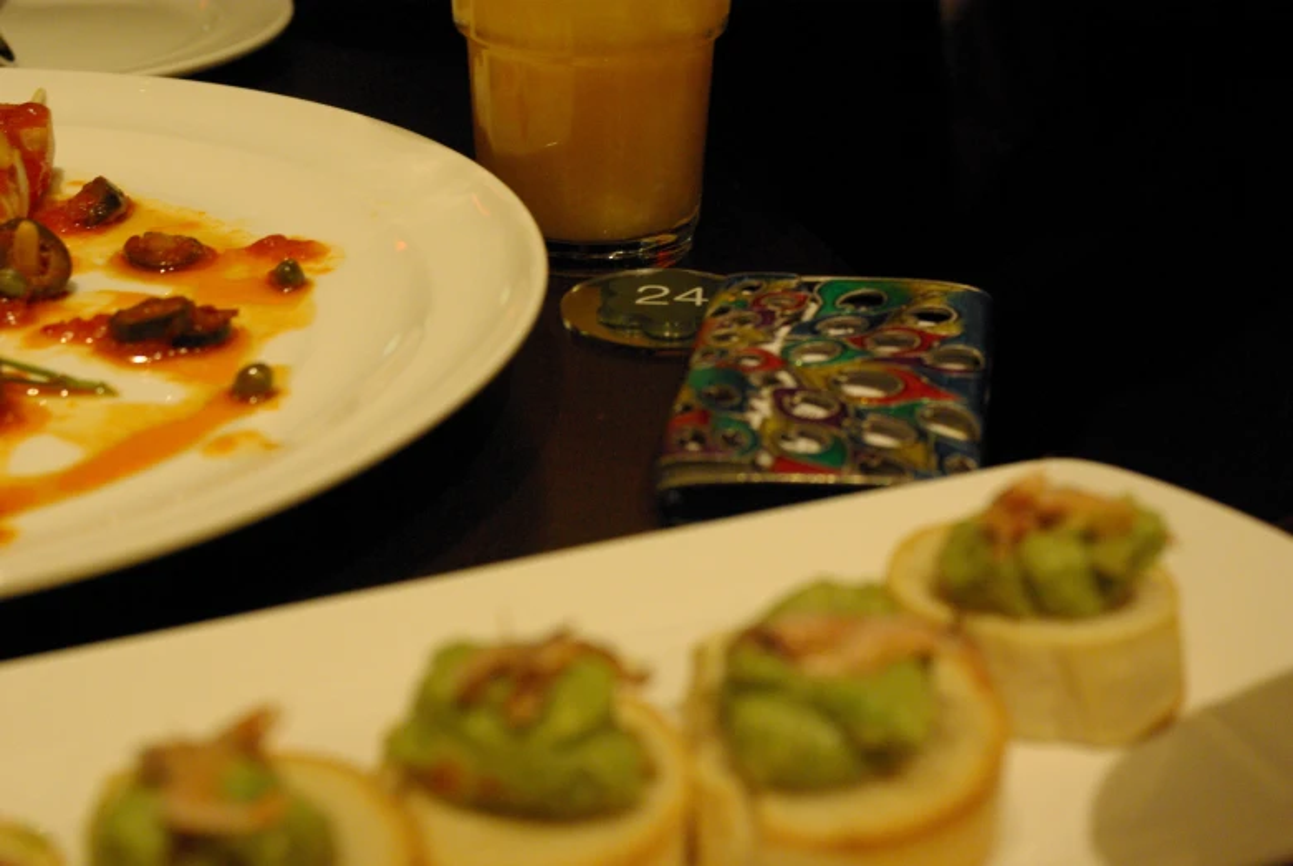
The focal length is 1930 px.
line length the appetizer on platter at (1057, 608) to the sliced olive at (163, 250) = 27 cm
the green guacamole topping at (522, 732) depth value = 26 cm
distance from the green guacamole topping at (522, 732) to the point at (581, 232) = 24 cm
the sliced olive at (163, 250) distance from lens = 48 cm
